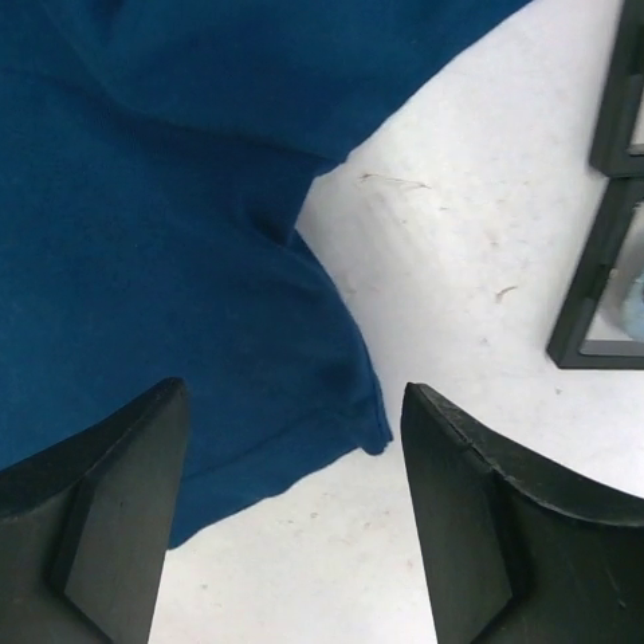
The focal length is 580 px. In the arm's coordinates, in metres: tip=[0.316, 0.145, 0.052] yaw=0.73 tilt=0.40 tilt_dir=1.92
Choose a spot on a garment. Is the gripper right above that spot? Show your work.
Garment: pixel (85, 144)
Spot straight below the gripper: (276, 328)
Gap right in the picture ≈ -0.047 m
Gap up in the picture ≈ 0.057 m
Picture right, in the arm's axes = (cos(yaw), sin(yaw)) = (cos(0.73), sin(0.73)) = (0.745, 0.667)
Picture up, in the arm's axes = (-sin(yaw), cos(yaw)) = (-0.667, 0.745)
Move = gap right × picture right + gap up × picture up = -0.047 × (0.745, 0.667) + 0.057 × (-0.667, 0.745) = (-0.073, 0.011) m
Goal = tip + move = (0.316, 0.145) + (-0.073, 0.011) = (0.243, 0.156) m
Length of the move = √((-0.073)² + 0.011²) = 0.074 m
Lined up (within 0.02 m)? 0.074 ≥ 0.02, so no
